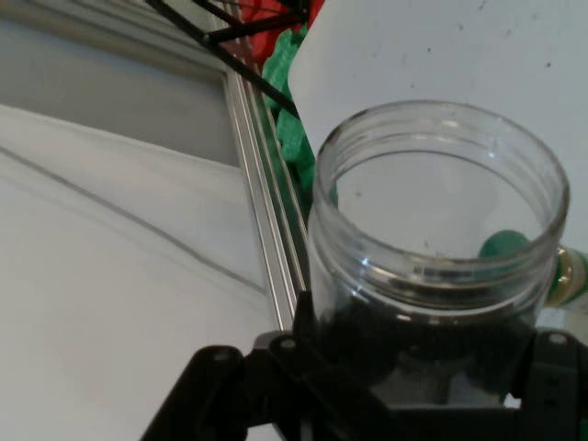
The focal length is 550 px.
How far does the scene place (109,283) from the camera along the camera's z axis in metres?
0.67

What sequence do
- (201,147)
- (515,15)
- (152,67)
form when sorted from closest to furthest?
1. (515,15)
2. (201,147)
3. (152,67)

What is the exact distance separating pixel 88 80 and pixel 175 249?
358 mm

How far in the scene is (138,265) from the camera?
2.340 feet

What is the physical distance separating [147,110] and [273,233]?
345 mm

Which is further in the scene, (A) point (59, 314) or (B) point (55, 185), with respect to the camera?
(B) point (55, 185)

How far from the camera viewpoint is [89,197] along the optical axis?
750mm

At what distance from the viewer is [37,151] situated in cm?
76.0

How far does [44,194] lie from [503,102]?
1.840 feet

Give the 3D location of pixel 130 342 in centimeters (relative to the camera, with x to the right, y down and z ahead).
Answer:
(-18.6, 13.8, 63.3)

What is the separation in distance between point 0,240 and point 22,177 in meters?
0.11

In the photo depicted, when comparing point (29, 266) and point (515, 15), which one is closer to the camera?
point (515, 15)

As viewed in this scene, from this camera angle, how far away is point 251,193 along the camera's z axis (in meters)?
0.88

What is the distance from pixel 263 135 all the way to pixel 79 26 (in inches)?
14.74

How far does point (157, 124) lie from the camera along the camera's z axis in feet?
3.07

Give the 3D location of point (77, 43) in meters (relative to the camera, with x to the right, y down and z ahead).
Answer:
(-0.372, -0.305, 0.964)

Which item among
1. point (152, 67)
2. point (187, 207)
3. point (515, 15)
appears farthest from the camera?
point (152, 67)

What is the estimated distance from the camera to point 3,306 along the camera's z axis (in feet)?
1.94

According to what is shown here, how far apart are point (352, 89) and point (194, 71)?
530 mm

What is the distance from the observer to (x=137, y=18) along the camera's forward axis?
1023 mm

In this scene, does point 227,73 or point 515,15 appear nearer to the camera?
point 515,15

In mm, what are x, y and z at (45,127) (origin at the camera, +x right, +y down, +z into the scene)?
(-354, -133, 798)

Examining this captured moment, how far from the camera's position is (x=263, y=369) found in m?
0.14
